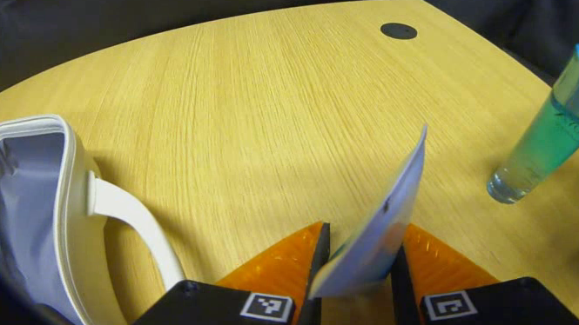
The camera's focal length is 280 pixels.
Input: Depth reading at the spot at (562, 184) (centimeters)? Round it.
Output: 16 cm
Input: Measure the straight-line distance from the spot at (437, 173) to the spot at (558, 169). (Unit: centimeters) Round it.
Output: 13 cm
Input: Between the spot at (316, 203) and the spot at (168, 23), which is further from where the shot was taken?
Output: the spot at (168, 23)
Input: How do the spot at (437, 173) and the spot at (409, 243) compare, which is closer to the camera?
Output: the spot at (409, 243)
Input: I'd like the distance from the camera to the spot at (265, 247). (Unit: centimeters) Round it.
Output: 17 cm
